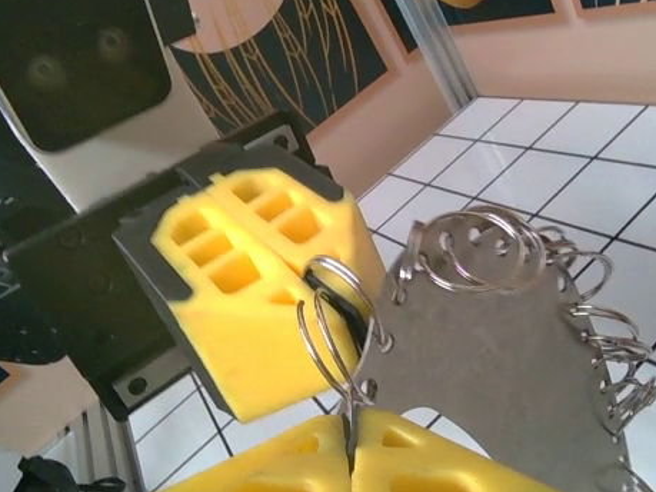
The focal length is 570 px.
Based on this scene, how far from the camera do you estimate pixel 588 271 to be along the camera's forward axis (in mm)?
503

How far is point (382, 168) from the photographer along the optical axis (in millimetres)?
916

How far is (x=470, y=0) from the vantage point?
794 mm

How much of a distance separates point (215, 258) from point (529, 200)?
554 millimetres

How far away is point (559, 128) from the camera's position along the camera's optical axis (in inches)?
27.67

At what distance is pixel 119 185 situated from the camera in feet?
0.552

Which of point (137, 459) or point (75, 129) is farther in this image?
point (137, 459)

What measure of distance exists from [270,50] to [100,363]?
28.03 inches

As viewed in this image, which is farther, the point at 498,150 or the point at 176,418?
the point at 498,150

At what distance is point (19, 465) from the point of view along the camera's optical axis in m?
0.483

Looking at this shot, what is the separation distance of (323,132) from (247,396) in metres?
0.771

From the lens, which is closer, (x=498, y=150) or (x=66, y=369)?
(x=498, y=150)

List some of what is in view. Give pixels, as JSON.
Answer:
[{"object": "keyring", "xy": [338, 318]}, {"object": "flat metal plate", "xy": [519, 361]}]

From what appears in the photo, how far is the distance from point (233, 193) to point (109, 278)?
45 mm

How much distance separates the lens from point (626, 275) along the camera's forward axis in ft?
1.565

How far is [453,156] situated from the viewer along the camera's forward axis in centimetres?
79.2

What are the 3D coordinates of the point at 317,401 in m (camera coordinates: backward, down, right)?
(-0.561, 0.153, -0.010)

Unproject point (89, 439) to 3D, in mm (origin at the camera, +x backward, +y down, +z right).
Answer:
(-746, 254, -313)
